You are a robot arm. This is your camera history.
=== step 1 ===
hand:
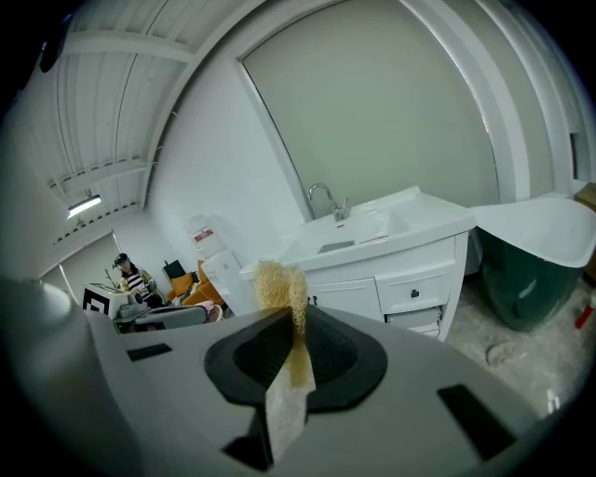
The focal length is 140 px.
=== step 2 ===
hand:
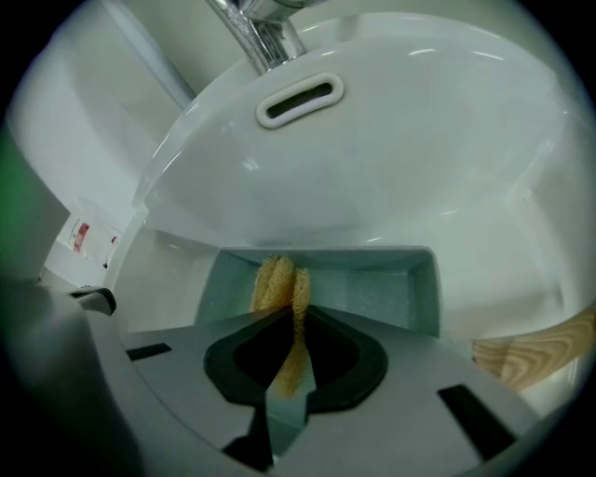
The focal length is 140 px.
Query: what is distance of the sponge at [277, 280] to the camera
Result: 114 mm
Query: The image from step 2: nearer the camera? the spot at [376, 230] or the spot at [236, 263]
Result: the spot at [376, 230]
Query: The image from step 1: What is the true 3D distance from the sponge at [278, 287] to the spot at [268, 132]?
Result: 1168 mm
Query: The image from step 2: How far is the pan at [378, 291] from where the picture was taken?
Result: 101 mm
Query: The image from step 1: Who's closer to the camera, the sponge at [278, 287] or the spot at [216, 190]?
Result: the sponge at [278, 287]
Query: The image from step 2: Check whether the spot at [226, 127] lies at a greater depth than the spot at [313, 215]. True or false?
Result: false
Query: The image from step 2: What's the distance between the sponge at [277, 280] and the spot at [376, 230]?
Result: 99 mm
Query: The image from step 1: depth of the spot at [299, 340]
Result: 96 mm
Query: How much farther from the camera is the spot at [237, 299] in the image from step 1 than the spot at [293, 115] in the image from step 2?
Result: 1443 mm
